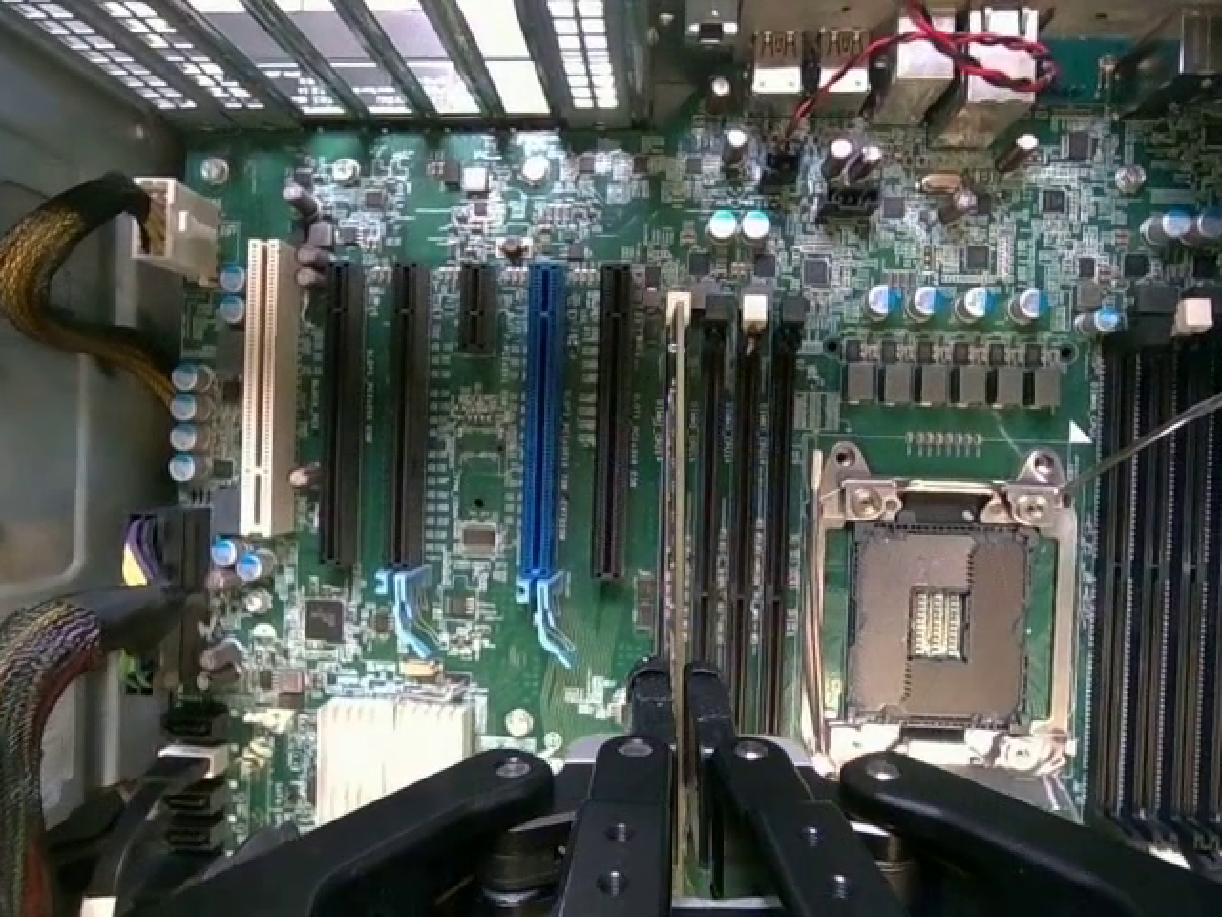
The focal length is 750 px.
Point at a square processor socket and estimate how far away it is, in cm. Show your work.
Pixel: (936, 621)
Edge pixels: (933, 722), (943, 528)
Size in the image = sqrt((943 - 933)**2 + (722 - 528)**2) = 194 px
Physical size ~ 5.6 cm
Distance = focal length * physical size / size in the image = 750 * 5.6 / 194 = 21.6 cm
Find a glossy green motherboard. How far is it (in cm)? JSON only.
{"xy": [466, 461], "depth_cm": 22.7}
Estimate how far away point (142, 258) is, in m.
0.209
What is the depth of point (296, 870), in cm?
7.8
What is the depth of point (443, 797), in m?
0.093
